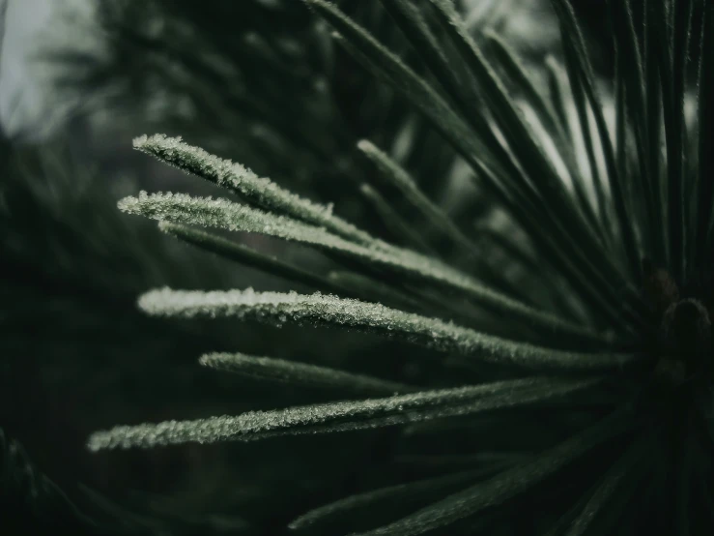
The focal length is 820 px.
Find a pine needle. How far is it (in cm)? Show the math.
Pixel: (339, 416)
Edges: (88, 443), (594, 381)
Apparent span = √((594 − 88)² + (443 − 381)²) = 510 px
Real span ≈ 4.3 cm
Distance = focal length × real span / apparent span = 820 × 4.3 / 510 = 6.9 cm
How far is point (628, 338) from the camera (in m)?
0.094
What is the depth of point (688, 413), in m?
0.087
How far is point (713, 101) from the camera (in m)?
0.075
